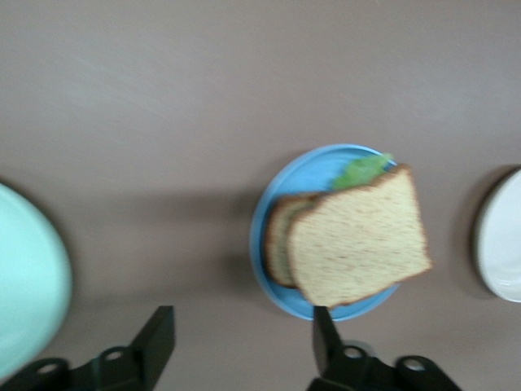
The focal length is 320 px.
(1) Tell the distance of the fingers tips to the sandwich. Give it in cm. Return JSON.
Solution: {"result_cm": 15.3}
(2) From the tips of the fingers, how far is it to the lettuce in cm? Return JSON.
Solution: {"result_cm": 21.9}
